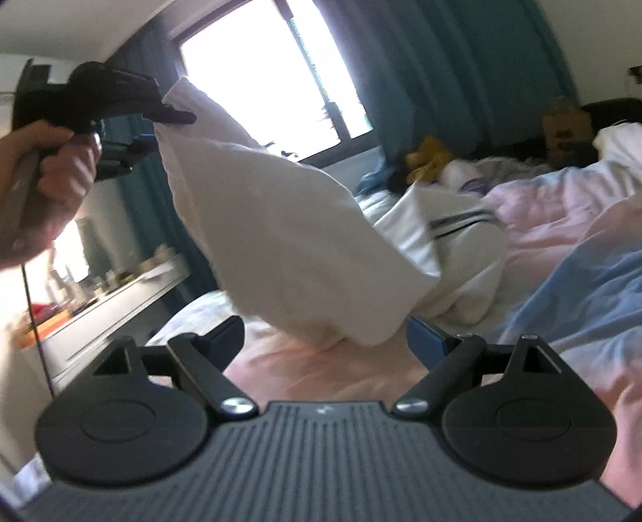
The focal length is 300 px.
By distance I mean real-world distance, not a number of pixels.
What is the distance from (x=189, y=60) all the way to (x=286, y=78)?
0.82 m

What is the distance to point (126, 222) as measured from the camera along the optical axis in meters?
1.88

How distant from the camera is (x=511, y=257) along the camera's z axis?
39.4 centimetres

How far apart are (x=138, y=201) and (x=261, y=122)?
3.534 ft

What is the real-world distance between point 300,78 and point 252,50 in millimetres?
426

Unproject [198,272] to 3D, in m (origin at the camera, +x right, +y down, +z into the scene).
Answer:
(-0.888, 0.144, 1.913)

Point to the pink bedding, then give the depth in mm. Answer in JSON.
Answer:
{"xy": [321, 369], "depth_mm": 350}

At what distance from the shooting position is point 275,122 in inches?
71.35

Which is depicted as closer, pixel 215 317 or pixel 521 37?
pixel 215 317

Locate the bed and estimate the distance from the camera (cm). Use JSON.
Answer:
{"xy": [562, 217], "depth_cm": 40.7}

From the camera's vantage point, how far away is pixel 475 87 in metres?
1.33

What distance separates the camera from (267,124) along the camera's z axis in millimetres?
1819

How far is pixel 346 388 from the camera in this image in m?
0.30

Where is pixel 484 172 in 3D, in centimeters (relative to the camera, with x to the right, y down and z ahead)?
(61.2, -30.7, 103.1)

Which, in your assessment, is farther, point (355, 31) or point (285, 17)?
point (285, 17)

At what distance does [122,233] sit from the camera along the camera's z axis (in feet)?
5.95

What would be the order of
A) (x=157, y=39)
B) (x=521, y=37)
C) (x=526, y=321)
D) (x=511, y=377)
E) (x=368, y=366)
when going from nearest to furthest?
(x=511, y=377) < (x=526, y=321) < (x=368, y=366) < (x=521, y=37) < (x=157, y=39)

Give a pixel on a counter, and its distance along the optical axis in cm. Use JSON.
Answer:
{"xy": [104, 305], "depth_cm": 116.9}

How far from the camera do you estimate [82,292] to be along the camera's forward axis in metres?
1.30

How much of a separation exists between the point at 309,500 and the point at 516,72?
77.03 inches

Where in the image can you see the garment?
(281, 241)
